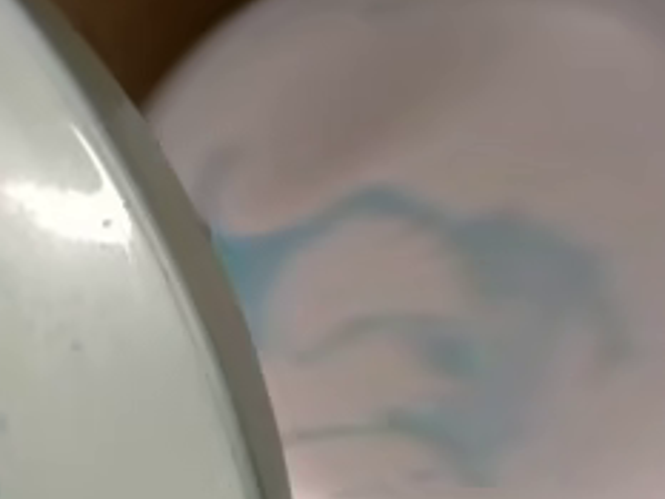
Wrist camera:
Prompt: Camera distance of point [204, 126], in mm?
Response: 235 mm

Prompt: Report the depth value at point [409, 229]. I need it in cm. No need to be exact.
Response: 22 cm

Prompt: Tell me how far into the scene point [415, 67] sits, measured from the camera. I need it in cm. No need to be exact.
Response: 22 cm

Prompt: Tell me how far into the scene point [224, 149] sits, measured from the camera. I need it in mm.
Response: 235 mm

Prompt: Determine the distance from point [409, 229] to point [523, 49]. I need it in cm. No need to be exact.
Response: 5 cm

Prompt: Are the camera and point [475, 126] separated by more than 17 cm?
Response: yes

